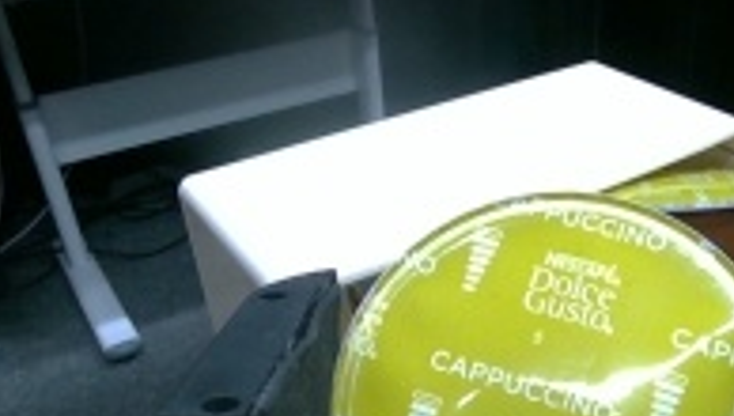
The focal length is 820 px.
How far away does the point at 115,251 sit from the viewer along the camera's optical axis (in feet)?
6.078

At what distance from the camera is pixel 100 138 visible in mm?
1706

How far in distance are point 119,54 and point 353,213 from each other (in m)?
1.670

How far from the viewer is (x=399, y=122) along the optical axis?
0.228m

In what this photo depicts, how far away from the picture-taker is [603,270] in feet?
0.284

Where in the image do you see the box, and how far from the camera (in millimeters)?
(425,183), 197 millimeters

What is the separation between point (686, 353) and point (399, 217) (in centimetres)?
10.6

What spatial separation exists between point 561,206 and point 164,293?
166.7 centimetres

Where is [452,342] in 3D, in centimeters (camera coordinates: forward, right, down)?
(8.8, 0.9, 1.5)

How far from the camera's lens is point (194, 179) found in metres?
0.207

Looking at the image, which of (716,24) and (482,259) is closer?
(482,259)

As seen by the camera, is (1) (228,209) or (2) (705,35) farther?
(2) (705,35)

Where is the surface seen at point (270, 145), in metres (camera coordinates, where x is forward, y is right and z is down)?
(2.174, -0.239, -0.156)

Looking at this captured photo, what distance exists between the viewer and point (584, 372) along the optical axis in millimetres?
83

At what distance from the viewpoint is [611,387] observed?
82 mm

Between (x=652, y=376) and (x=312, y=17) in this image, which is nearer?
(x=652, y=376)

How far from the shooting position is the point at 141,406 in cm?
140.0

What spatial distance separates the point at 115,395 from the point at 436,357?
144.4 centimetres
